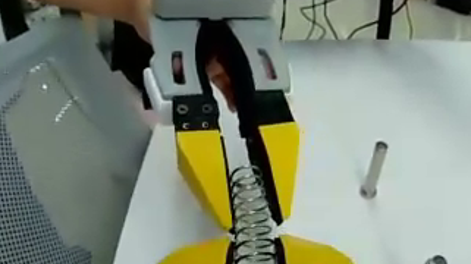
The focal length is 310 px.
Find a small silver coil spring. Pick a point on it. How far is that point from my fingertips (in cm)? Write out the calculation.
Where the fingertips would meet: pixel (253, 245), depth ~ 12.5 cm
Small silver coil spring: pixel (253, 231), depth ~ 12.6 cm
Forward = object depth - fingertip depth = 12.6 - 12.5 = 0.1 cm
Right of the fingertips ~ 0.0 cm
Down from the fingertips ~ -0.7 cm
Distance = sqrt(forward**2 + right**2 + down**2) = sqrt(0.1**2 + 0.0**2 + (-0.7)**2) = 0.7 cm
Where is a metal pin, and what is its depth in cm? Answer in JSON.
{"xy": [370, 187], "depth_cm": 26.3}
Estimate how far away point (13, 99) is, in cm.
21.1
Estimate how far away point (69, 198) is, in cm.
23.0
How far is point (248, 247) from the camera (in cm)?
12.0
